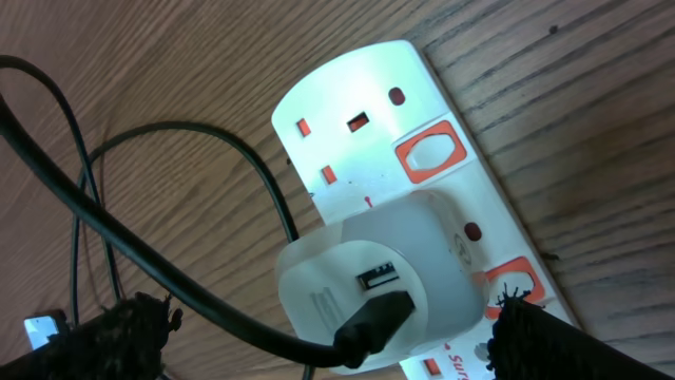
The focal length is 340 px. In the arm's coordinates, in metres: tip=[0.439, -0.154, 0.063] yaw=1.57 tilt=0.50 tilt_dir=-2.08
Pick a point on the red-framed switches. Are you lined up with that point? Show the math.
Red-framed switches: at (431, 157)
Where the gripper would land: (333, 314)
Gap right in the image ≈ 0.016 m
Gap up in the image ≈ 0.040 m
Image right, in the arm's axes = (cos(yaw), sin(yaw)) = (cos(1.57), sin(1.57)) = (0.001, 1.000)
Image up, in the arm's axes = (-sin(yaw), cos(yaw)) = (-1.000, 0.001)
Move = gap right × image right + gap up × image up = 0.016 × (0.001, 1.000) + 0.040 × (-1.000, 0.001) = (-0.040, 0.016) m
Goal = tip + move = (0.439, -0.154) + (-0.040, 0.016) = (0.399, -0.138) m
Length of the move = √((-0.040)² + 0.016²) = 0.043 m
Lined up (within 0.02 m)? 0.043 ≥ 0.02, so no
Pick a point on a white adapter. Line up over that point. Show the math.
White adapter: at (369, 265)
Where the gripper would land: (333, 314)
Gap right in the image ≈ 0.006 m
Gap up in the image ≈ 0.011 m
Image right, in the arm's axes = (cos(yaw), sin(yaw)) = (cos(1.57), sin(1.57)) = (0.001, 1.000)
Image up, in the arm's axes = (-sin(yaw), cos(yaw)) = (-1.000, 0.001)
Move = gap right × image right + gap up × image up = 0.006 × (0.001, 1.000) + 0.011 × (-1.000, 0.001) = (-0.011, 0.006) m
Goal = tip + move = (0.439, -0.154) + (-0.011, 0.006) = (0.428, -0.148) m
Length of the move = √((-0.011)² + 0.006²) = 0.013 m
Lined up before moving (within 0.02 m)? 0.013 < 0.02, so yes
